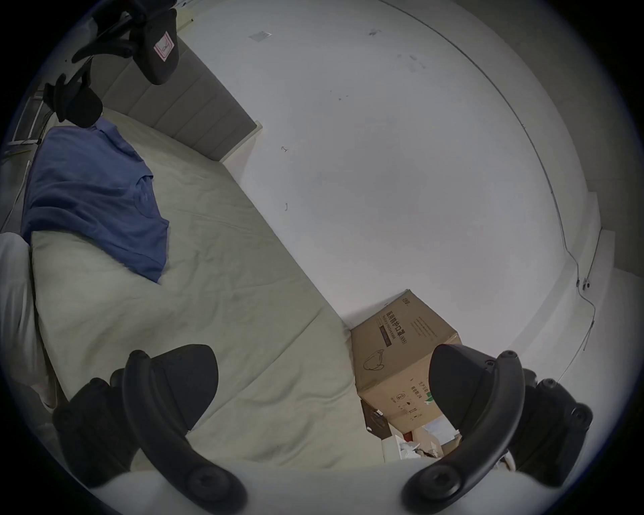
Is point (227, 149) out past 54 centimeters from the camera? yes
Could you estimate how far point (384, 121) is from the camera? 102.7 centimeters
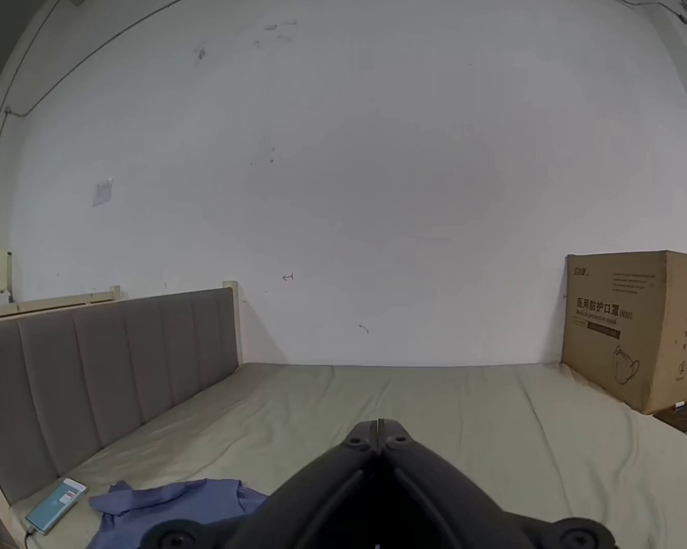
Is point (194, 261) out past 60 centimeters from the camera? yes
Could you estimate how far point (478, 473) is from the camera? 44.5 centimeters
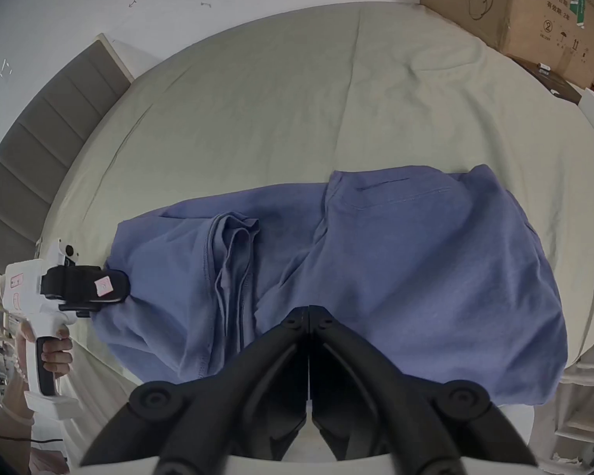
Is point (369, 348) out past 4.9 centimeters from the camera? yes
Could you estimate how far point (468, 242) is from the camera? 13.5 centimeters
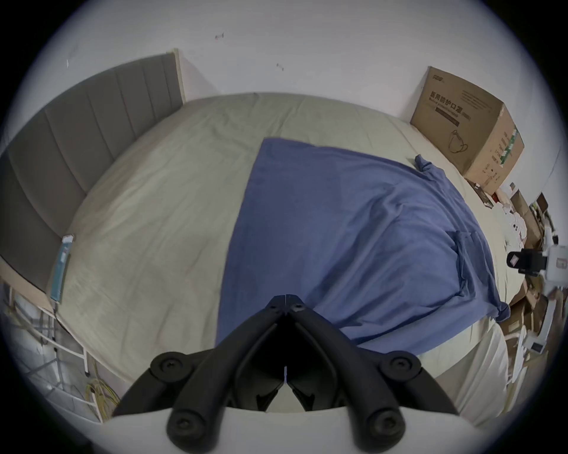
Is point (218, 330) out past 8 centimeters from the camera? yes
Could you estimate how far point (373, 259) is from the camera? 21.1 centimeters
